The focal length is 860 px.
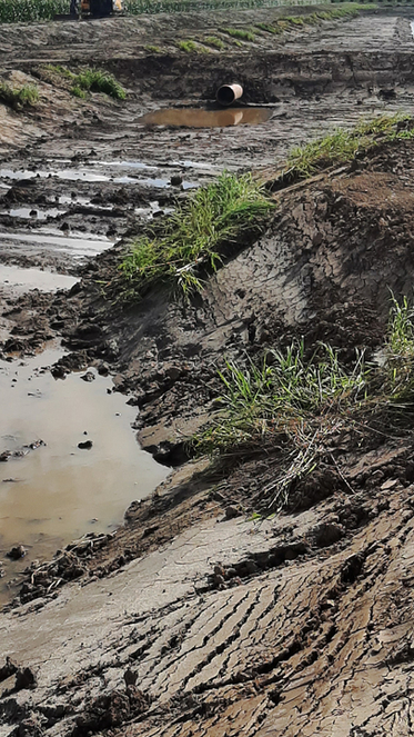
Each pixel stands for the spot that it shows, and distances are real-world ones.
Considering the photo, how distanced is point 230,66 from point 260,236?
1901 cm

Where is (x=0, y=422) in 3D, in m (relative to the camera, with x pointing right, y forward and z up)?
(-1.55, 6.49, -0.41)

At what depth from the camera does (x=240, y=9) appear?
63177 mm

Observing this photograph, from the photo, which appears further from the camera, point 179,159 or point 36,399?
point 179,159

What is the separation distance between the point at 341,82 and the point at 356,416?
20.5m

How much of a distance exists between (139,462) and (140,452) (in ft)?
0.48

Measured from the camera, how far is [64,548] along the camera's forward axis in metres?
5.16

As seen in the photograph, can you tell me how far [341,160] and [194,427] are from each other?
5212mm

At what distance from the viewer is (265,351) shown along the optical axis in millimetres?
6458

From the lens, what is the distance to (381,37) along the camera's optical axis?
128ft

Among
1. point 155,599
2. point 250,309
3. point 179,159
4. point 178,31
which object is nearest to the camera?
point 155,599

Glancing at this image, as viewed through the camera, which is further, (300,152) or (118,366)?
(300,152)

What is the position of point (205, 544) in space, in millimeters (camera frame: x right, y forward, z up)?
(-4, 4355, -887)

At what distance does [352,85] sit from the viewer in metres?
23.4

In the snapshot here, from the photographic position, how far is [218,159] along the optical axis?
1524 cm

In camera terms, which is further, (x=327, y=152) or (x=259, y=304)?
(x=327, y=152)

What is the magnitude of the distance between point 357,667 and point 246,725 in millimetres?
406

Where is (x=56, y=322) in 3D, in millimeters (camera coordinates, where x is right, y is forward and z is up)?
(-1462, 8392, 445)

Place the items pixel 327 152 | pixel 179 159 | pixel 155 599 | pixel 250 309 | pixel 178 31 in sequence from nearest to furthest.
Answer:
pixel 155 599, pixel 250 309, pixel 327 152, pixel 179 159, pixel 178 31

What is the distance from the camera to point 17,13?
134ft

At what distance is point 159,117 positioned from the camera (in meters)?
20.6

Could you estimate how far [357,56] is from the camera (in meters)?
27.1

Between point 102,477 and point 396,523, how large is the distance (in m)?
2.72
